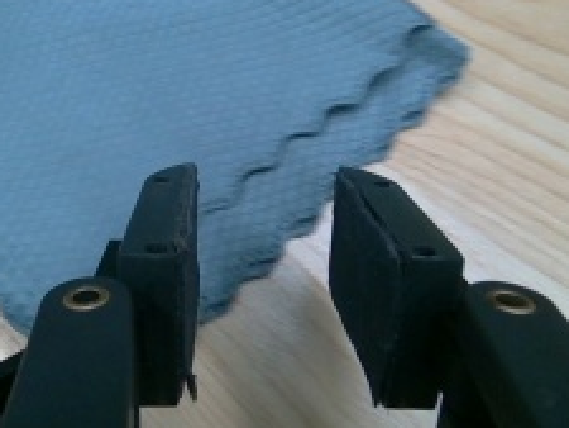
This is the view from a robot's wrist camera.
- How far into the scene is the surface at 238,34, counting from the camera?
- 15.1 centimeters.
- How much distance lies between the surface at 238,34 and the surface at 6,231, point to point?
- 8.3 centimeters.
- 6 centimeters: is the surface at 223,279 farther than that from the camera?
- Yep.
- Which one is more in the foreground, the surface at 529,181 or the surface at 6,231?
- The surface at 6,231.
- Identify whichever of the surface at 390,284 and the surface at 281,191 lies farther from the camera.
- The surface at 281,191.
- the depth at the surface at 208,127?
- 13.4 centimeters.
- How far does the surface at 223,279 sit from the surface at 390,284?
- 5.1 centimeters.
